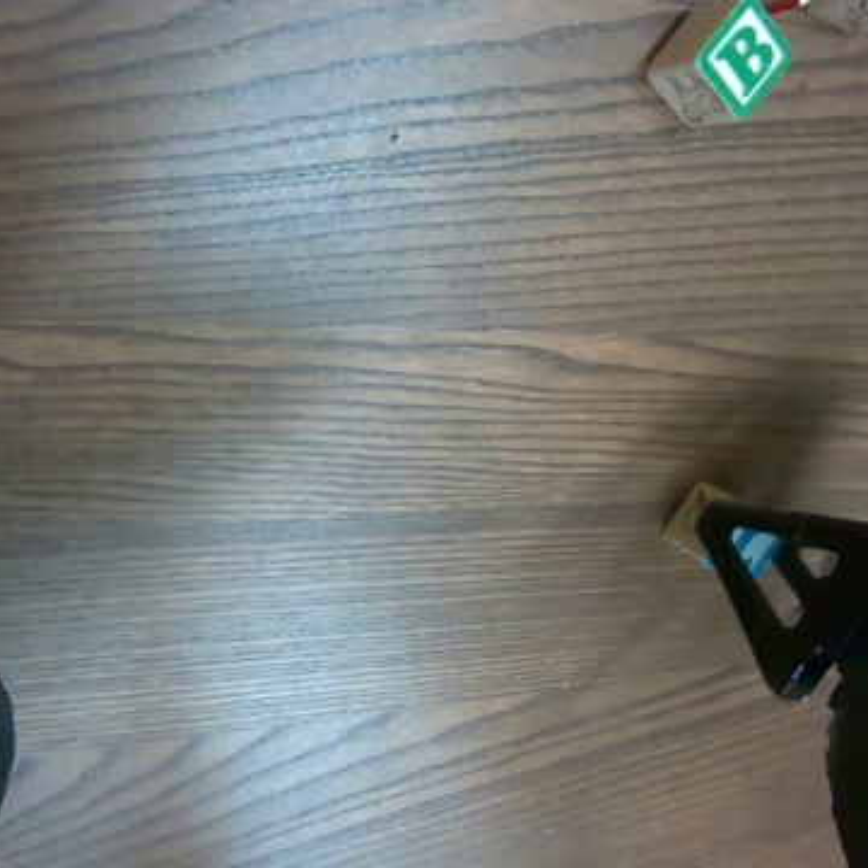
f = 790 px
how far is the block at (719,68) away from the gripper tips
No need to be exact. Say it as you would aloud. Twenty-five centimetres
